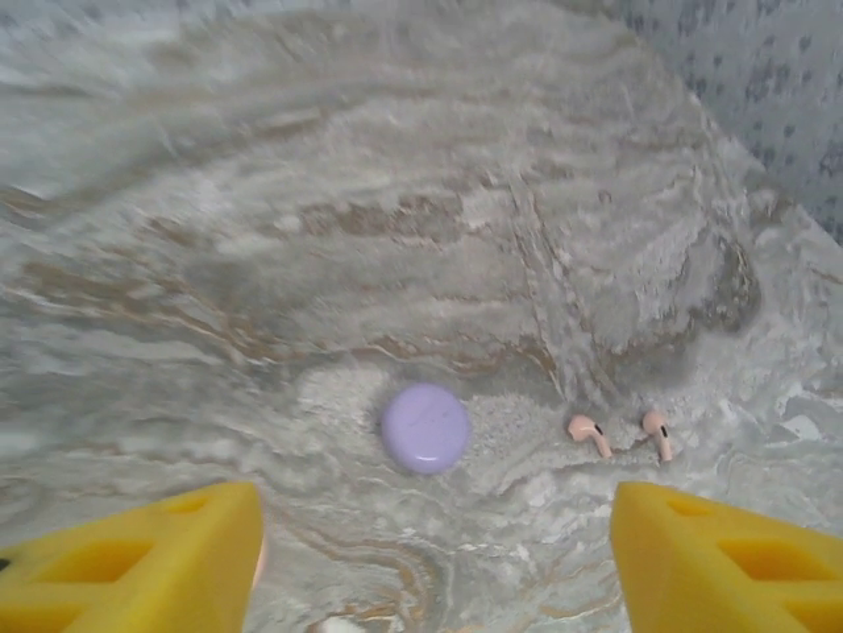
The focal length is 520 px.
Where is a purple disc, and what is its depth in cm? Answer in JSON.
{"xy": [426, 427], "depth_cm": 27.8}
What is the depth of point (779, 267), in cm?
47.1
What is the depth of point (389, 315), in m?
0.32
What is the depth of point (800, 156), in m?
0.57
